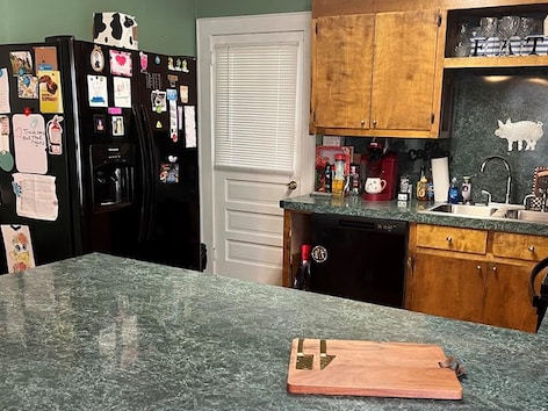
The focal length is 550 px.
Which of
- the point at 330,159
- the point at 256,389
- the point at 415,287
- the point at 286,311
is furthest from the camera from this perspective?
the point at 330,159

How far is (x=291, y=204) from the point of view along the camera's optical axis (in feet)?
11.1

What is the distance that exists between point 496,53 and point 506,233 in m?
1.05

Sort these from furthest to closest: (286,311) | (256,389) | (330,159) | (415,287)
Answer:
(330,159) > (415,287) > (286,311) > (256,389)

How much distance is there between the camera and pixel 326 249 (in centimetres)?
329

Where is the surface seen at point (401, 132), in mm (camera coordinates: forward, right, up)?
(3331, 776, 442)

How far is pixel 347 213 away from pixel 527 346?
204cm

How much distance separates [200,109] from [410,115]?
190 cm

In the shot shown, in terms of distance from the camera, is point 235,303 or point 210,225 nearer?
point 235,303

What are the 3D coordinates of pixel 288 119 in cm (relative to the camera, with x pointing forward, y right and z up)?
(409, 11, 64)

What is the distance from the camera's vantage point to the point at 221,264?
4.62 metres

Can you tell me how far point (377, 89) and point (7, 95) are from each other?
2.04 m

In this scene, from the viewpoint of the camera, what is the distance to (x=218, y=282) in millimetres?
1672

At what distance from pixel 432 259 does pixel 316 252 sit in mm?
704

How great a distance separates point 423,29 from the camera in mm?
3192

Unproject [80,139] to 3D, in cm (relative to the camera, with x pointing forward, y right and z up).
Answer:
(276, -94, 32)

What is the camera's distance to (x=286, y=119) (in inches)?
162

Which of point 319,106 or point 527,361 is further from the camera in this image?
point 319,106

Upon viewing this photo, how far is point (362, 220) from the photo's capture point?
10.4 ft

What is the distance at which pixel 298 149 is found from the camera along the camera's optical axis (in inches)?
160

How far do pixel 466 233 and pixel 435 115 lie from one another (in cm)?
75

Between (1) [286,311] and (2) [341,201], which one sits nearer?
(1) [286,311]

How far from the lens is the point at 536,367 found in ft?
3.50
